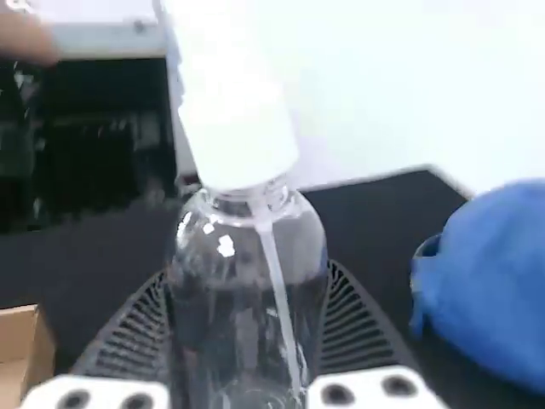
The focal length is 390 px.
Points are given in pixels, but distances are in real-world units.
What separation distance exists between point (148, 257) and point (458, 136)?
411mm

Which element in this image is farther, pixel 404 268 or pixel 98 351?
pixel 404 268

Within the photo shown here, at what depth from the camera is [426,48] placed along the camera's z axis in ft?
1.720

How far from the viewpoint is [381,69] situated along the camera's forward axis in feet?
2.002

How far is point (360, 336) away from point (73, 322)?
11.82 inches

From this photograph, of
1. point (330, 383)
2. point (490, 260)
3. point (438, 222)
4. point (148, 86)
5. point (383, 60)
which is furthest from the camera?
point (148, 86)

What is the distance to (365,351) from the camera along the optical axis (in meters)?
0.087

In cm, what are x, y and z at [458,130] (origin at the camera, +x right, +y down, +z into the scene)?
(24.8, -9.2, 50.5)

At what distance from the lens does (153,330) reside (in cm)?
9.6

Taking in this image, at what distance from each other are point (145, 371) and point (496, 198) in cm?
29.7

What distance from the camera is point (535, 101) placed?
41.1 centimetres

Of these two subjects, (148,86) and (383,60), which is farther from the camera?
(148,86)

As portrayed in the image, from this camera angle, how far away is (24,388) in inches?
9.33

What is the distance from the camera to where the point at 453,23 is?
0.474 metres

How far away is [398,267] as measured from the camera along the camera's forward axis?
36.4cm

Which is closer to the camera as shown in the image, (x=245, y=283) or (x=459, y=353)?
(x=245, y=283)

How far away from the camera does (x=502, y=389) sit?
0.274 meters

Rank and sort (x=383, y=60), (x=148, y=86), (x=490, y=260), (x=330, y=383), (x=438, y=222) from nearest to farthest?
(x=330, y=383)
(x=490, y=260)
(x=438, y=222)
(x=383, y=60)
(x=148, y=86)

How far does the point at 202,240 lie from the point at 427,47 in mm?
526

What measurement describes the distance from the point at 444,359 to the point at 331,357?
0.827 feet

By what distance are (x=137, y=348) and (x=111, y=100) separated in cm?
165.3

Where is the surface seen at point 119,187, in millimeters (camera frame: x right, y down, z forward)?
(-659, -64, 1726)

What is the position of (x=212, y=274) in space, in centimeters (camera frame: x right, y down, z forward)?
(-1.5, 2.0, 10.3)
